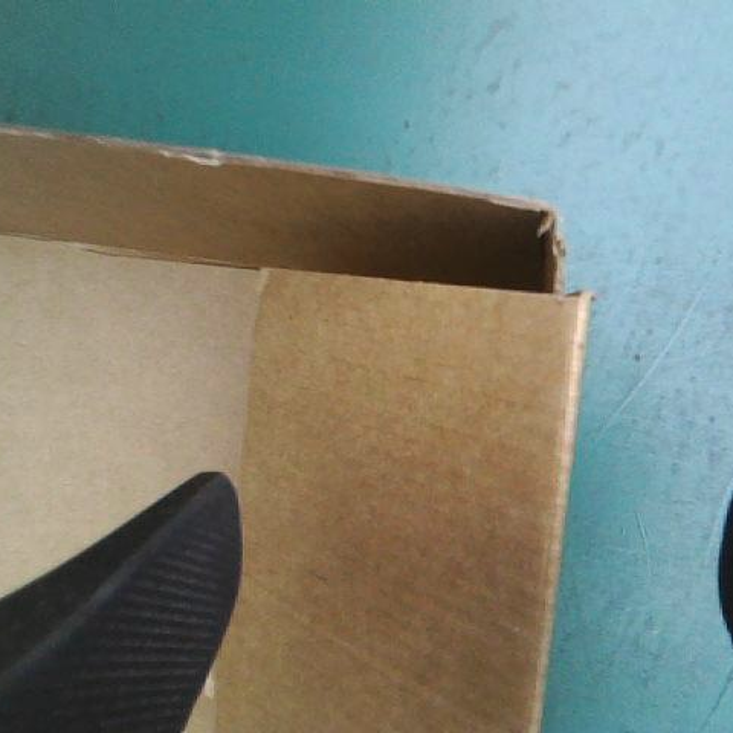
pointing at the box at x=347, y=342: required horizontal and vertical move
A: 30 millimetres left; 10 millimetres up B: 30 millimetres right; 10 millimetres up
A
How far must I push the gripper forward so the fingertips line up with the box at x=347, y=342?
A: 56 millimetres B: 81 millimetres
A
